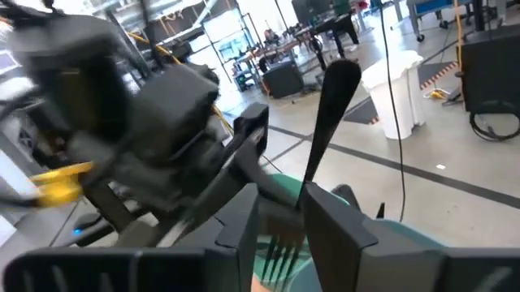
Euclidean distance to the black fork located at column 284, row 228 from fingertips: 8 centimeters.
